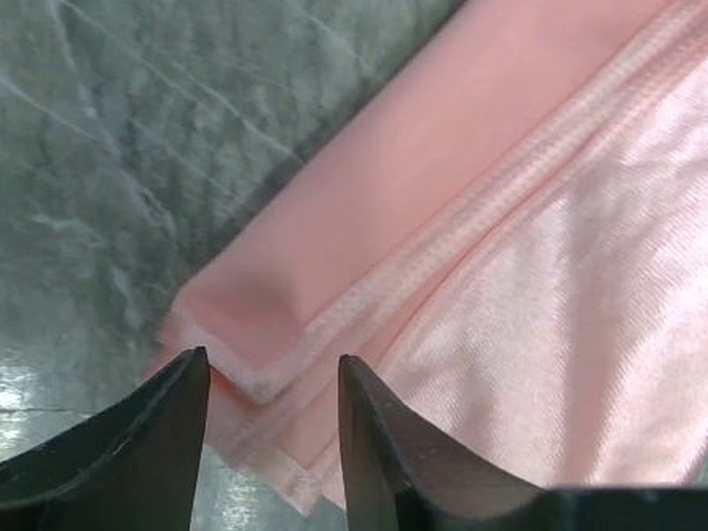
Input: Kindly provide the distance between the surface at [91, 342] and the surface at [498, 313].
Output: I get 12.8 cm.
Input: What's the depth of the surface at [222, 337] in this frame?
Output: It's about 17.3 cm away.
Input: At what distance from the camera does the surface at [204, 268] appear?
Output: I'd say 17.6 cm.
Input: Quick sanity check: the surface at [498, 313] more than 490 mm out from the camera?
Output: no
